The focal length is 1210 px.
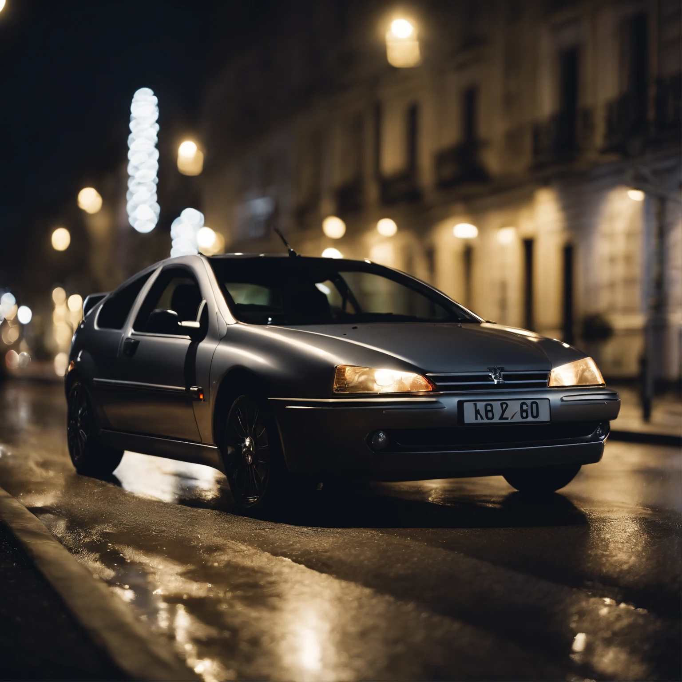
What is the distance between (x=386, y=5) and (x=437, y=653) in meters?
30.9

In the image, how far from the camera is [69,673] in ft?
12.0

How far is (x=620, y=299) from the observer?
77.1 feet

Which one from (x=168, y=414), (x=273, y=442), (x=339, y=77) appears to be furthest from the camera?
(x=339, y=77)

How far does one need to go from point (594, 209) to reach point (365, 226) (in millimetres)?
9706

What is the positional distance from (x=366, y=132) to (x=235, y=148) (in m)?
12.1

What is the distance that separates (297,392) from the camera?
625 cm

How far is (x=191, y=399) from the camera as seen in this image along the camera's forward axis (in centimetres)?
718

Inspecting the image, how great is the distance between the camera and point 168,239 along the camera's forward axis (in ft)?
248

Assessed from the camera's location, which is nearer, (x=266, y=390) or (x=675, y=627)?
(x=675, y=627)

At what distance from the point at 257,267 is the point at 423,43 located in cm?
2371

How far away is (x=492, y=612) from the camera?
4.43 meters

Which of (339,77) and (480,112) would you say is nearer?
(480,112)

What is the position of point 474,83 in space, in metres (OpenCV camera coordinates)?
(3.18, -6.14, 28.80)

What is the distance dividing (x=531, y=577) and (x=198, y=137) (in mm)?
47502

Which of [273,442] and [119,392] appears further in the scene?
[119,392]

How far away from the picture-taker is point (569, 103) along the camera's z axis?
25.7 m

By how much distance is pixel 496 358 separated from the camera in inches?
252

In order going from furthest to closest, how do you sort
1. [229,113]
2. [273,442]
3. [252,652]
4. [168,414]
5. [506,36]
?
[229,113] → [506,36] → [168,414] → [273,442] → [252,652]

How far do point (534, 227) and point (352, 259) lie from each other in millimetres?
18747

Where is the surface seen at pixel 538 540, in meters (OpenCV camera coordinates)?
(0.96, 0.97, 5.88)

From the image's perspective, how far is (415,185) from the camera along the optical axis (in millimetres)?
30625

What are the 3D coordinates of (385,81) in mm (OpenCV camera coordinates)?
(1205, -7021, 32625)
